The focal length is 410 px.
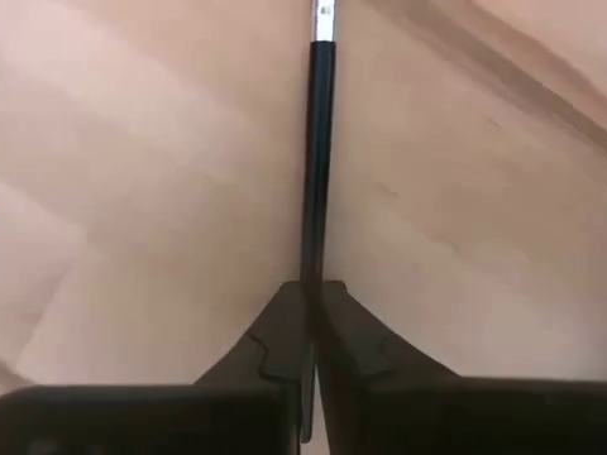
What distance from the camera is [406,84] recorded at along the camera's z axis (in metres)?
0.10

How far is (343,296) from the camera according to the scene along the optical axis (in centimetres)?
9.6

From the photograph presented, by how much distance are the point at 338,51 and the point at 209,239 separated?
57 millimetres

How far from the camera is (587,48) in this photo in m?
0.10

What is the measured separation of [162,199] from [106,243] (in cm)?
2.0

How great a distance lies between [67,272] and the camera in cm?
10.6

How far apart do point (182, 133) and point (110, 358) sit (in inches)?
2.60

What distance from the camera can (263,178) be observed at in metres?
0.10

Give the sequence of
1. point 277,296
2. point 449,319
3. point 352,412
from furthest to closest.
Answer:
point 449,319, point 277,296, point 352,412

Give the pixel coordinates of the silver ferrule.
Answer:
(325,15)

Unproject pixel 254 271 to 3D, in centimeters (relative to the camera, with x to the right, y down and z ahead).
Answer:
(-1.3, 1.2, 10.9)

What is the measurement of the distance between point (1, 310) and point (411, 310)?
0.11 meters

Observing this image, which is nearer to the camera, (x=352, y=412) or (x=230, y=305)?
(x=352, y=412)

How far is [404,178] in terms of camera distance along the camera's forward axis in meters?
0.11

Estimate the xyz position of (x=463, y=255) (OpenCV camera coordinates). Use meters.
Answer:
(0.042, 0.007, 0.112)

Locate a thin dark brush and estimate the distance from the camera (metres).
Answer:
(310, 151), 0.102 metres

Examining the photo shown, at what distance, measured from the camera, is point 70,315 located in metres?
0.11

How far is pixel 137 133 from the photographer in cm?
10.0

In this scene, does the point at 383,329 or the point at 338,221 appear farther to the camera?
the point at 338,221
